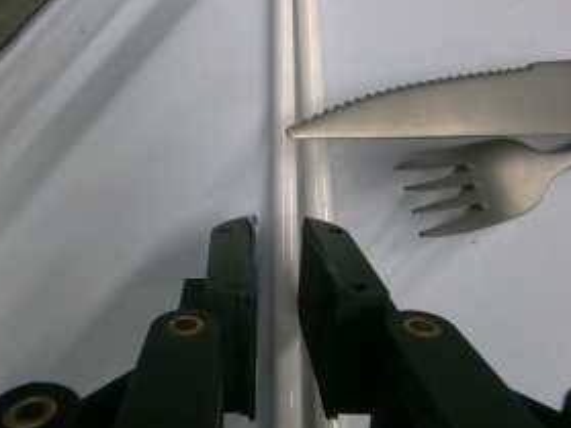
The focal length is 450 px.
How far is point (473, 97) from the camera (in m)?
0.112
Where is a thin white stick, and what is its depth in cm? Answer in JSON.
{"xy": [287, 377], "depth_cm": 10.0}
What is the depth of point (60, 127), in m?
0.123
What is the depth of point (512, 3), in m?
0.140
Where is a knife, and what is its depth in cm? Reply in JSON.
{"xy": [567, 97], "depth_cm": 11.7}
